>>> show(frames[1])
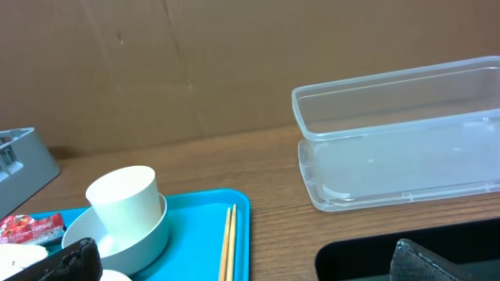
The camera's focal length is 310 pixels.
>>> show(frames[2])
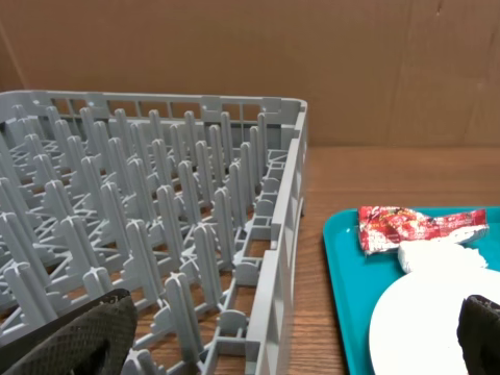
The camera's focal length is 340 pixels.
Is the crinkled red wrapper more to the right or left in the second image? right
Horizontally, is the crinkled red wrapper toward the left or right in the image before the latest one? left
